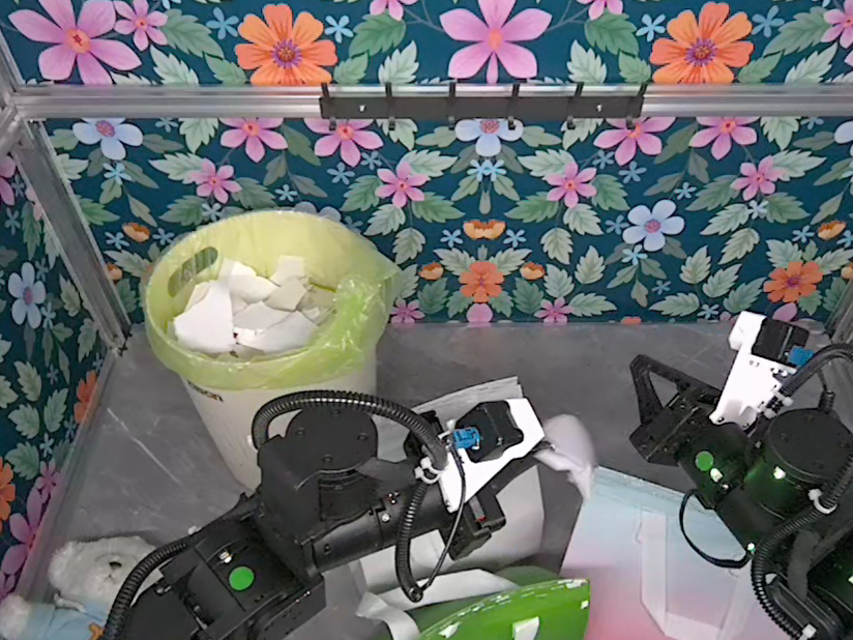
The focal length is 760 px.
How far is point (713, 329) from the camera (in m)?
1.238
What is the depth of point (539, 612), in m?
0.702
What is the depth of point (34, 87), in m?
0.949
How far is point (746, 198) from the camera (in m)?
1.083
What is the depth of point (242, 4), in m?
0.867
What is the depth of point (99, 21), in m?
0.884
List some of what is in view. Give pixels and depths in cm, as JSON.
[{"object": "torn paper pieces in bin", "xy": [280, 311], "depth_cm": 90.7}, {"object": "black hook rack", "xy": [445, 109], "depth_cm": 93.8}]
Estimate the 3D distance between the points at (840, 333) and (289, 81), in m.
0.943
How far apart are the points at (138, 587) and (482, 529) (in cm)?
22.4
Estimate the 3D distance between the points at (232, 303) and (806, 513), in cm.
64.0
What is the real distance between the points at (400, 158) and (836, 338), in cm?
77.3
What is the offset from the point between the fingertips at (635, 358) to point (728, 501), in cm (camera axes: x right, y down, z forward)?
4.2, 11.3, -10.9
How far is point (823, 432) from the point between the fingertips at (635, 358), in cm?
20.1
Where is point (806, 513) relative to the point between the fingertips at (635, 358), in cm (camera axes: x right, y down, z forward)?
6.1, 10.9, -19.3
